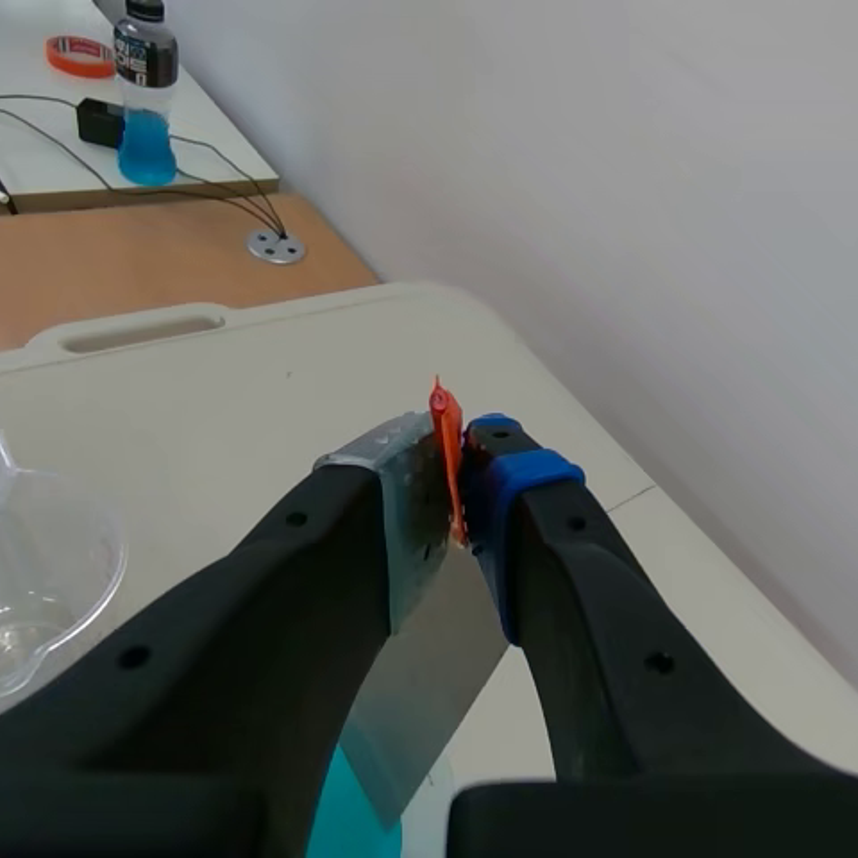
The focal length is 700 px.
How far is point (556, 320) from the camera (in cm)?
74.5
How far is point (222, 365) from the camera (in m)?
0.466
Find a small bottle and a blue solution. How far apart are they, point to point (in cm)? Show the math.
Small bottle: pixel (143, 40), depth ~ 78.4 cm
Blue solution: pixel (147, 161), depth ~ 89.2 cm
Gap in the image plane ~ 11.2 cm
Depth gap = 89.2 - 78.4 = 10.8 cm
Straight-line distance = sqrt(gap in the image plane**2 + depth gap**2) = sqrt(11.2**2 + 10.8**2) = 15.6 cm
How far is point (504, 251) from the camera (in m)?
0.771
